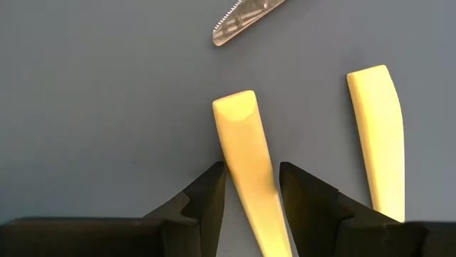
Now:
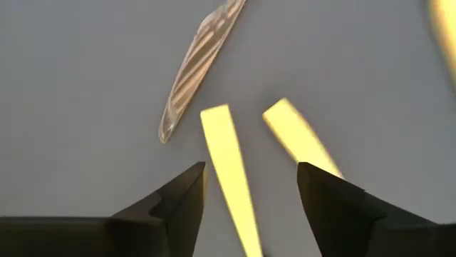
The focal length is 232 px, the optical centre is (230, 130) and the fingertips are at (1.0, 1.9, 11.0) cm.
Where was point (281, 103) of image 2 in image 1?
[378, 68]
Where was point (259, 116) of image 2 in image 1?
[344, 75]
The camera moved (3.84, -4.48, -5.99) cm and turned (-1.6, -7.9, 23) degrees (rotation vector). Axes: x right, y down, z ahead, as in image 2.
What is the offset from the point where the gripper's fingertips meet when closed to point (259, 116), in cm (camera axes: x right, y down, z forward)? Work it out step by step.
In image 1: (344, 75)
Lens distortion: small
Corrected for the turn = (344, 75) rotated by (1.6, 7.9, -23) degrees = (352, 13)
Parallax in y = 13 - 116 = -103 px
Pixels from centre = 13 - 130 = -117 px
Depth = (focal length * move down - pixels from centre * move ahead) / parallax = (232 * (-4.48) - (-117) * (-5.99)) / (-103) = (-1039.36 - 700.83) / (-103) = -1740.19 / (-103) = 16.9 cm
Right of the camera = (x - centre x) * depth / focal length = (259 - 230) * 16.9 / 232 = 2.1 cm
Down from the camera = (y - centre y) * depth / focal length = (116 - 130) * 16.9 / 232 = -1.0 cm
Offset = (right, down, depth) - fingertips = (2.1, -1.0, 16.9) - (1.0, 1.9, 11.0) = (1.1, -2.9, 5.9) cm
Between the fingers? no
